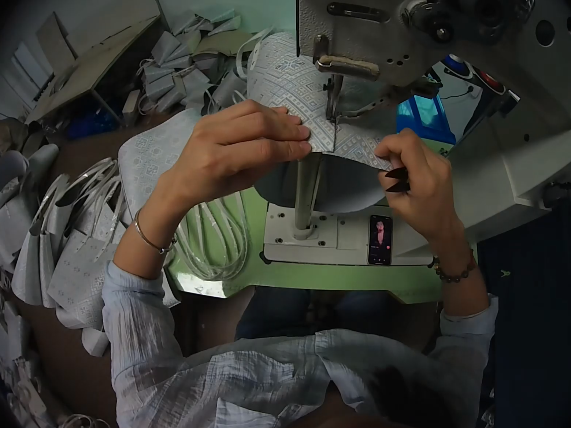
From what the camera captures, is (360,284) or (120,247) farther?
(360,284)

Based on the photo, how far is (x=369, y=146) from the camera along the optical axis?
197 mm

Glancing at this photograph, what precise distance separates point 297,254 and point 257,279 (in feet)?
0.440

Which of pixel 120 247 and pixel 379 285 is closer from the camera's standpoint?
pixel 120 247

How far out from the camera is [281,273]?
23.99 inches

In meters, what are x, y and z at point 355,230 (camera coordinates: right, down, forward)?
(0.203, 0.050, 0.636)

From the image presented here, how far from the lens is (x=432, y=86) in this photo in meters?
0.146

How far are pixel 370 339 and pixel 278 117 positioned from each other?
0.386 m

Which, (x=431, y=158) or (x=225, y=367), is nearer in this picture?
(x=431, y=158)

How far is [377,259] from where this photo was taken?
0.600 m

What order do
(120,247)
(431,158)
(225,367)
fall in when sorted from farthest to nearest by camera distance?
(120,247), (225,367), (431,158)

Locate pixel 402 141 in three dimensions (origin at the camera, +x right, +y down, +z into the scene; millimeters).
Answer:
(93, -58, 155)

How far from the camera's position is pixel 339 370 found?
0.230 m

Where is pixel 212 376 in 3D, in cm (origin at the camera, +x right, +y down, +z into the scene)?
(-8.7, 19.0, 20.3)

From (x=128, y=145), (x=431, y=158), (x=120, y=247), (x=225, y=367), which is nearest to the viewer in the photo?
(x=431, y=158)

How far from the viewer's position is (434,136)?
2.335 ft

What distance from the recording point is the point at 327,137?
18.9 cm

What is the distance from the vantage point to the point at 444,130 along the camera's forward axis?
73.0 cm

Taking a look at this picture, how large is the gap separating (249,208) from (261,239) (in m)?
0.103

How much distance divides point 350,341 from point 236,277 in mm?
371

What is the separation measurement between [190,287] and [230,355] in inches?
16.76

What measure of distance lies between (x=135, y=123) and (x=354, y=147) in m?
2.571

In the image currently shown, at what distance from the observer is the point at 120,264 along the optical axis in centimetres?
23.9
